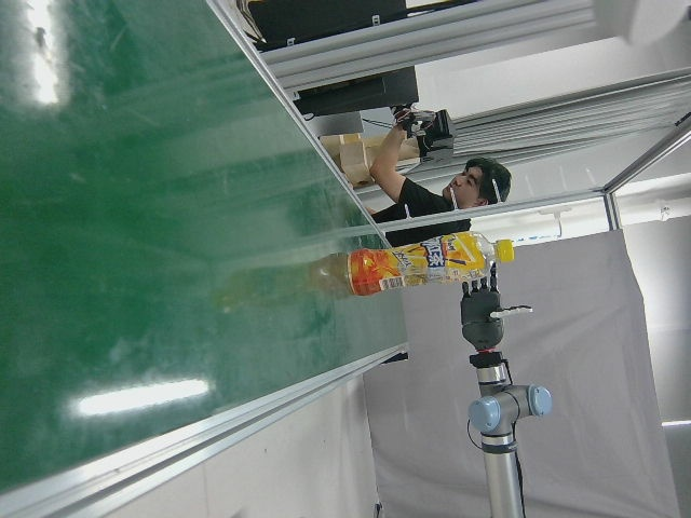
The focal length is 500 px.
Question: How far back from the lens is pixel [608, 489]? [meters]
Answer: I'd estimate 1.520 m.

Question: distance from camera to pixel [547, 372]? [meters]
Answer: Pixel [547, 372] sits about 1.609 m away.

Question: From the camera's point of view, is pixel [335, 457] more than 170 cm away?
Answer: no

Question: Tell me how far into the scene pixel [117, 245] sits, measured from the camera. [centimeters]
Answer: It's roughly 20.3 cm from the lens.

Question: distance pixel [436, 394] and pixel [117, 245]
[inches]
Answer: Roughly 63.4 in.

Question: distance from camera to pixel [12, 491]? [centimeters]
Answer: Around 14.5 cm.

